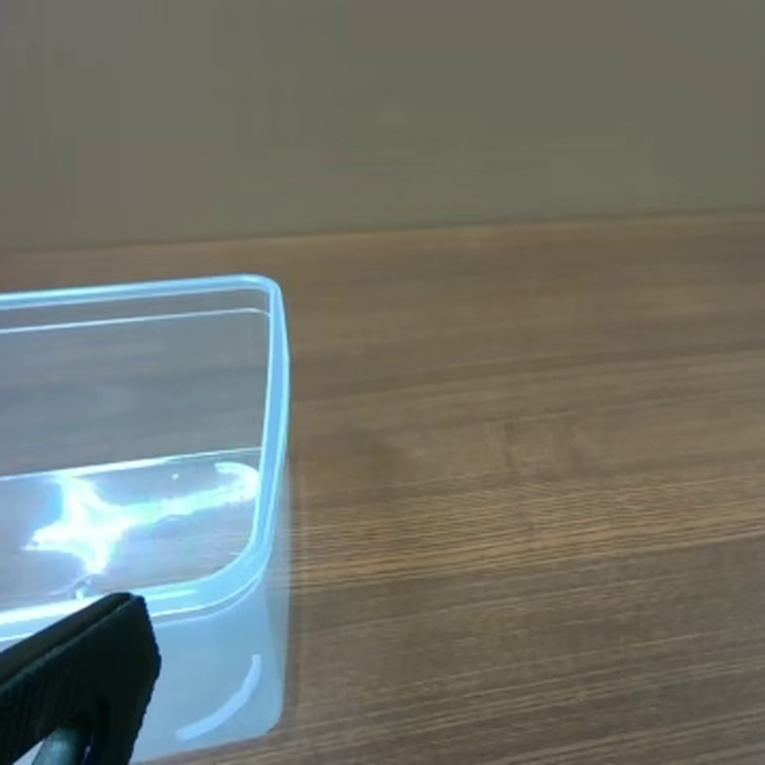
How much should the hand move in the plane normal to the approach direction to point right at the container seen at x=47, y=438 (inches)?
left by 9.4; down by 4.6
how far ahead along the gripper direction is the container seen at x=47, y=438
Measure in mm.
249
